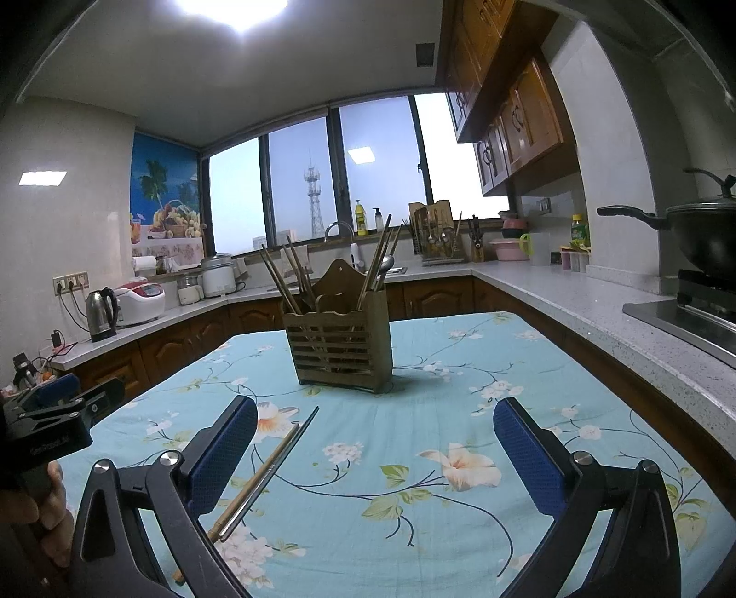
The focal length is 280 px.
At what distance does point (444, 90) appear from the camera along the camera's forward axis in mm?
1666

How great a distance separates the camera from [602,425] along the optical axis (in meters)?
0.206

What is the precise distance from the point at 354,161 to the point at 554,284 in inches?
72.91

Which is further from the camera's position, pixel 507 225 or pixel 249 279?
pixel 249 279

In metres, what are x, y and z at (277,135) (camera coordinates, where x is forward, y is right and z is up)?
(2.024, -0.847, 1.580)

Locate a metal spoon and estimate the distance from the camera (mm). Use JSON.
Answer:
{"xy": [385, 267], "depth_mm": 379}

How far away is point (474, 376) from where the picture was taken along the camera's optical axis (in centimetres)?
37.8

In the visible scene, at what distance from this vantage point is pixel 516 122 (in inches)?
35.85

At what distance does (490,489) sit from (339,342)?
26.9 cm

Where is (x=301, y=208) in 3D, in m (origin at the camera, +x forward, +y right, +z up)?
(2.130, -0.586, 0.867)

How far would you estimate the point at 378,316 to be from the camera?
385 millimetres

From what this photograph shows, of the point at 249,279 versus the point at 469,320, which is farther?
the point at 249,279

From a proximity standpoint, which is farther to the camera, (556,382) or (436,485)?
(556,382)

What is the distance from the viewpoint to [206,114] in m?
1.517

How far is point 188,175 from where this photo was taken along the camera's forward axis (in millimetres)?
1936

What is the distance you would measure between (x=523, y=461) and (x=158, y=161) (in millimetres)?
2667

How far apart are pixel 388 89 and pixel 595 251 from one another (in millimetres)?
2007

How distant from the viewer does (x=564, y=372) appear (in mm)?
330
